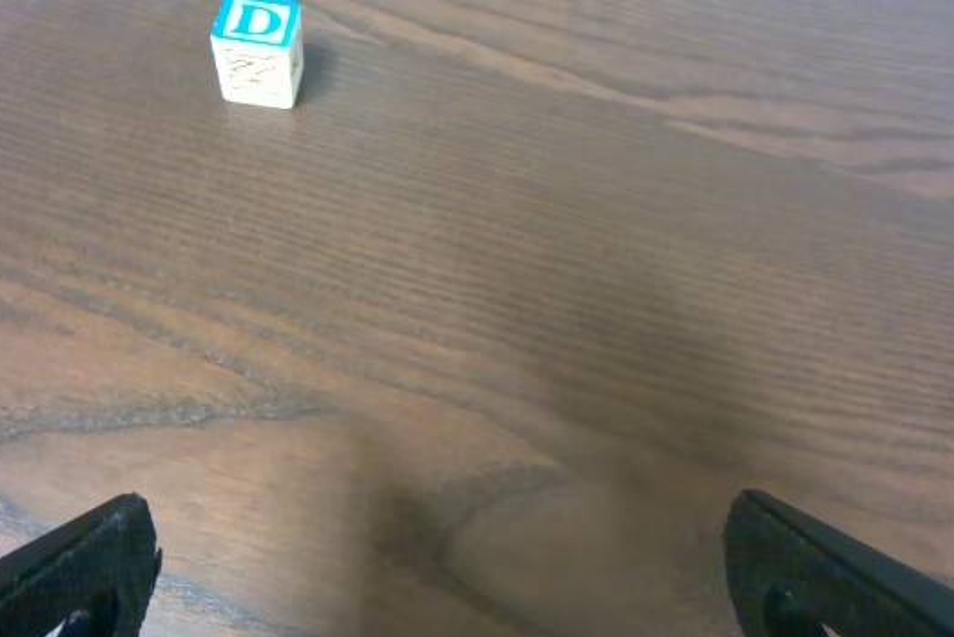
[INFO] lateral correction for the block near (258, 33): Left.
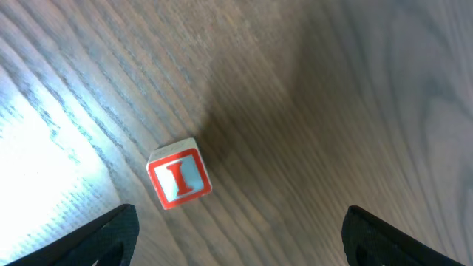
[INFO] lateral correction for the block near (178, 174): Left.
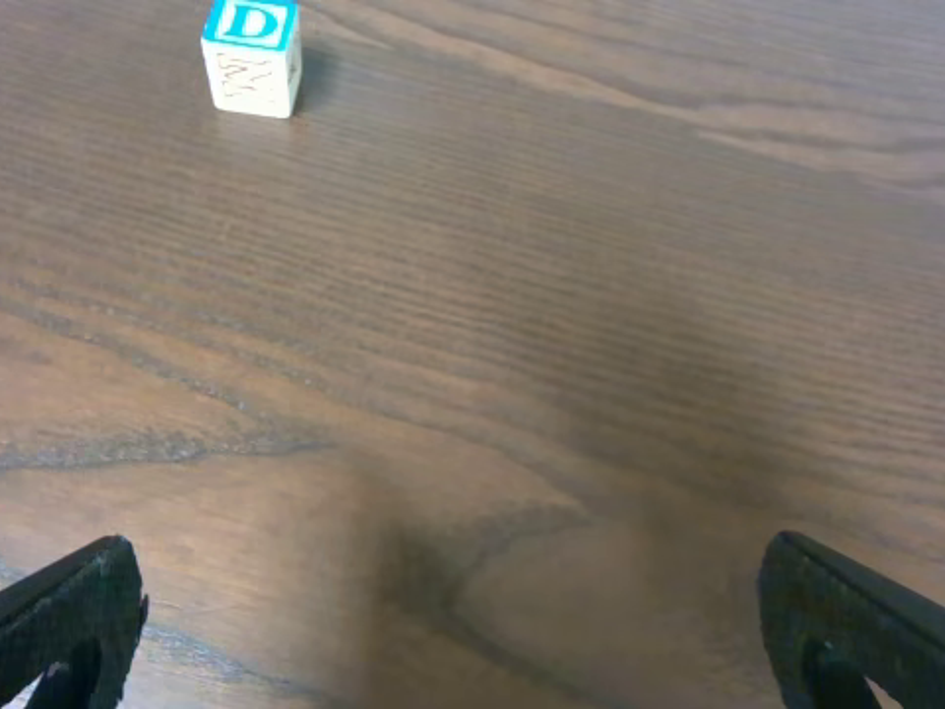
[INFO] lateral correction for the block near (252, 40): Left.
